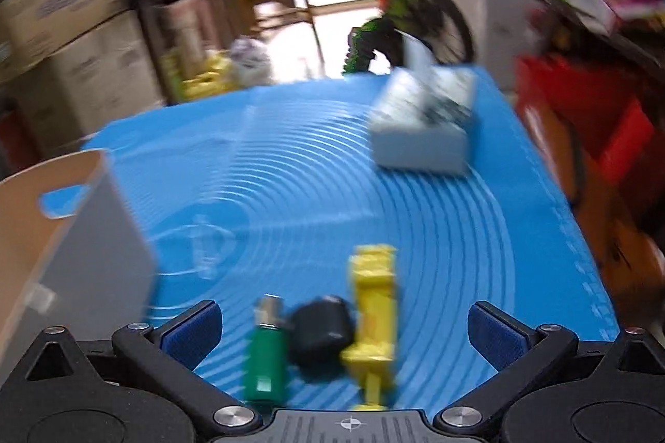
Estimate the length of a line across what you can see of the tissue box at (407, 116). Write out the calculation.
Real span ~ 9.1 cm
Edges: (370, 113), (471, 123)
Span in the image = sqrt((471 - 370)**2 + (123 - 113)**2) = 101 px
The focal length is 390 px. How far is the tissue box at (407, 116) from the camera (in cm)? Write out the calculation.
Depth = focal length * real span / span in the image = 390 * 9.1 / 101 = 35.1 cm
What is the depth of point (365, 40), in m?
0.62
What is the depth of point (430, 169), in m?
0.34
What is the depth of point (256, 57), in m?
1.63
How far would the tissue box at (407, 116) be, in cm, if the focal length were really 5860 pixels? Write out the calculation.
Depth = focal length * real span / span in the image = 5860 * 9.1 / 101 = 528.0 cm
